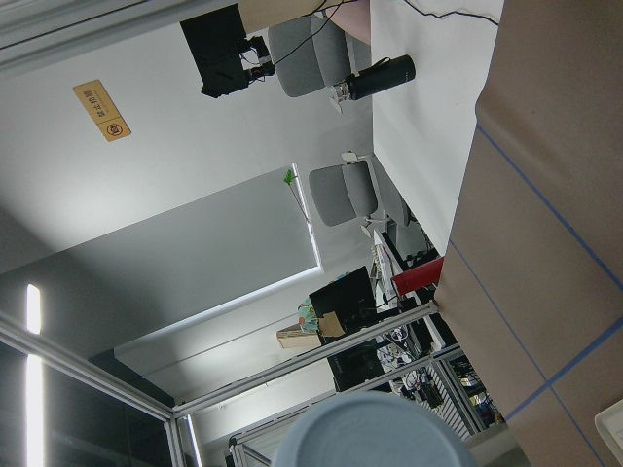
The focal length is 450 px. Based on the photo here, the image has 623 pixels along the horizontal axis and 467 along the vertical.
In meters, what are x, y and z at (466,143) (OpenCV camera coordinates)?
(0.380, -0.218, 1.110)

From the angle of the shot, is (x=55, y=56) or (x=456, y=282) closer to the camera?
(x=55, y=56)

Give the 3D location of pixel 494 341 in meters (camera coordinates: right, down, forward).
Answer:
(0.460, 0.278, 1.135)

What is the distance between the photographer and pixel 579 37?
0.536 metres

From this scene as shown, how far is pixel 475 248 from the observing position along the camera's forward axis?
1.034m

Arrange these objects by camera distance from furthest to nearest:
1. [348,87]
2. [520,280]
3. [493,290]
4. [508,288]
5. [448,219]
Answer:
1. [448,219]
2. [348,87]
3. [493,290]
4. [508,288]
5. [520,280]

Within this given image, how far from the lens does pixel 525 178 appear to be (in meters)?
0.752

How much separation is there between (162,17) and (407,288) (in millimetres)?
1109

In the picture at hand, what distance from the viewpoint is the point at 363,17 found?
144.1cm

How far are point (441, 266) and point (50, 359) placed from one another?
1.066 m

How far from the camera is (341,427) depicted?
0.481 feet

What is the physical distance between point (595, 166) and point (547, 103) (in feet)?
0.364

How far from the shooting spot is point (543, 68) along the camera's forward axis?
61.3cm

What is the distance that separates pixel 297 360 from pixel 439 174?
0.728 meters

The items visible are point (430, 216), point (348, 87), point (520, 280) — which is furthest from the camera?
point (430, 216)

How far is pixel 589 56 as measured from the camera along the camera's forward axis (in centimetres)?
53.3

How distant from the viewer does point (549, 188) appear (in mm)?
699

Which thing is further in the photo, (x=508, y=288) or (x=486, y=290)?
(x=486, y=290)

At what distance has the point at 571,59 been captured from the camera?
0.560m

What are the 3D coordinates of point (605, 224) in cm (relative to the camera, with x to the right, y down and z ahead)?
(40.0, -1.1, 61.2)

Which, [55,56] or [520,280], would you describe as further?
[520,280]

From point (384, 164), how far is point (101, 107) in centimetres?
181.1

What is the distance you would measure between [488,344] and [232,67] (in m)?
1.023
